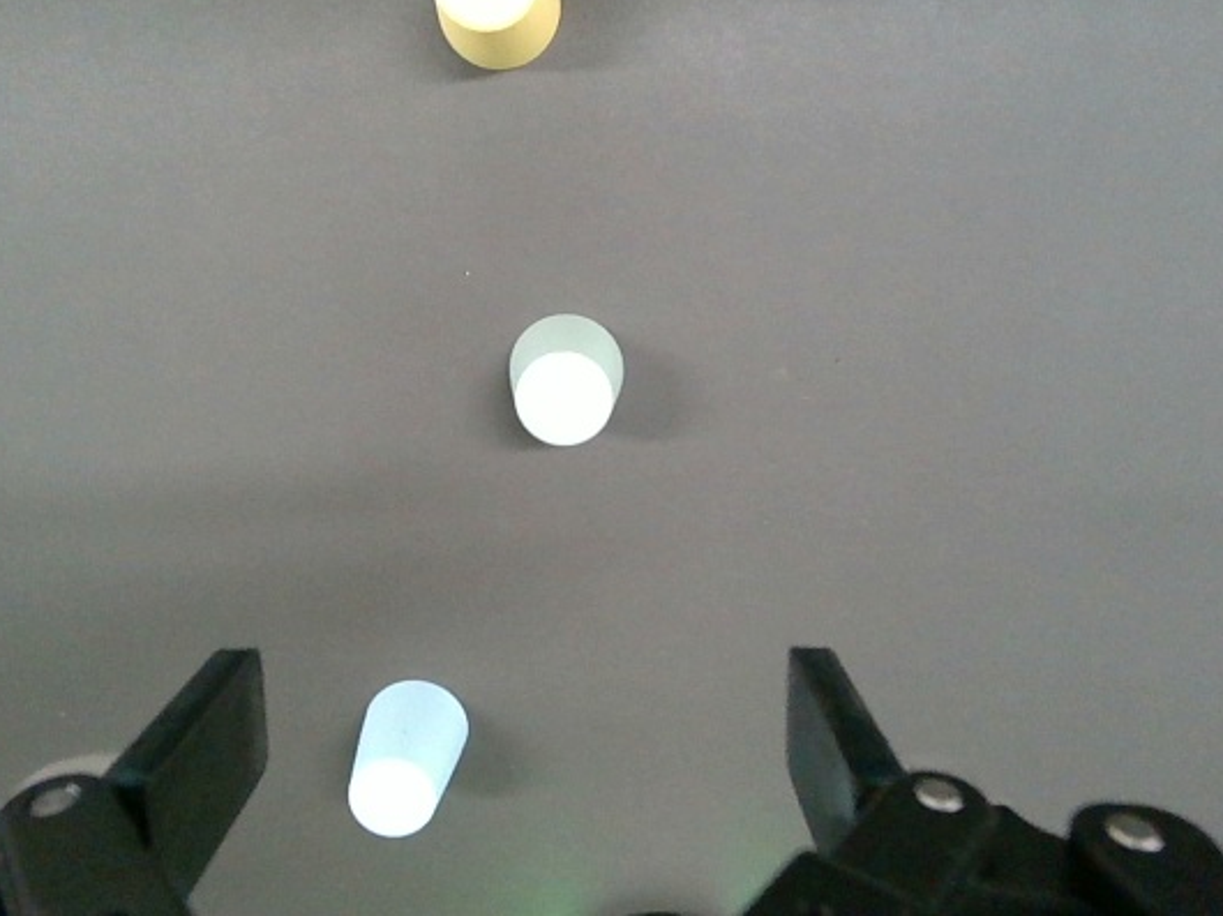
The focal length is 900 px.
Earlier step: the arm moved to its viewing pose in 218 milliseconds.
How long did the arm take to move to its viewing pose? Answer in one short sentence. It took 218 milliseconds.
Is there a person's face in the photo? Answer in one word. No
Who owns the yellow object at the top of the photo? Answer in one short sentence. I can't tell who owns it from the photo.
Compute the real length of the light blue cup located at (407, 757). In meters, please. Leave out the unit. 0.107
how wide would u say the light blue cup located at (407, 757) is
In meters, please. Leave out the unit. 0.067
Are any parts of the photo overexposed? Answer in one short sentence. Yes, the round ends of the pale objects are washed out to bright white.
